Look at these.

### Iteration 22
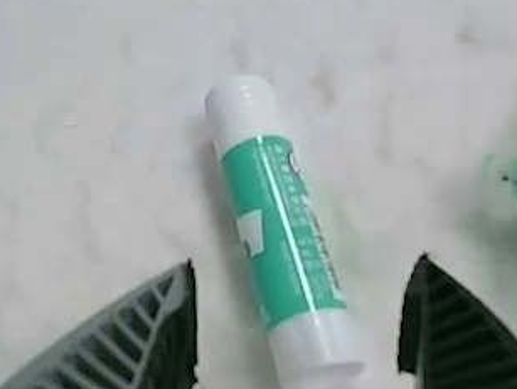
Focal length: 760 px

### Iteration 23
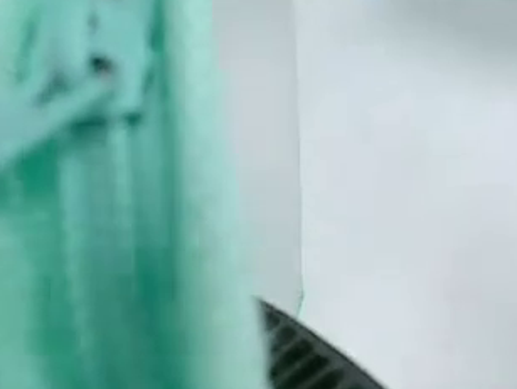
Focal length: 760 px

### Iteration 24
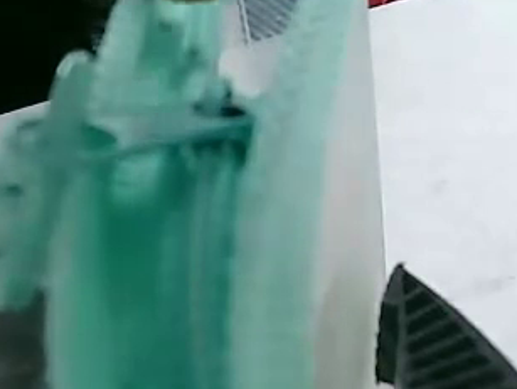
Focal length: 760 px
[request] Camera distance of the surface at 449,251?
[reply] about 35.3 cm
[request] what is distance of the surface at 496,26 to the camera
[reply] about 49.9 cm
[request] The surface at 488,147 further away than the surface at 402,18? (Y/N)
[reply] N
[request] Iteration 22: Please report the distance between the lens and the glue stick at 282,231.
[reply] about 19.3 cm
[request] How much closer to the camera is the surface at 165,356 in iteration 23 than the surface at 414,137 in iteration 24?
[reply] 30.1 cm
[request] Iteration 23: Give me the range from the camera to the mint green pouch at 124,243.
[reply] about 12.0 cm
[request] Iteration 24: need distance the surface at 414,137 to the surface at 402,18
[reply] about 14.2 cm
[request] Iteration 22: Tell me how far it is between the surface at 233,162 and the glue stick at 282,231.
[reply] about 2.7 cm
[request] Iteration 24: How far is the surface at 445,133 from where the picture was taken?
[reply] about 41.9 cm
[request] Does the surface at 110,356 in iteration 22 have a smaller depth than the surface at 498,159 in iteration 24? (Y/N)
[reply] Y
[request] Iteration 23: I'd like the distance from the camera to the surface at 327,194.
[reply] about 39.6 cm
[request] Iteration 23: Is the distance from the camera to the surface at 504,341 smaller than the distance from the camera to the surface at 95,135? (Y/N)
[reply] N
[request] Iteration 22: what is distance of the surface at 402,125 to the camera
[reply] about 21.3 cm
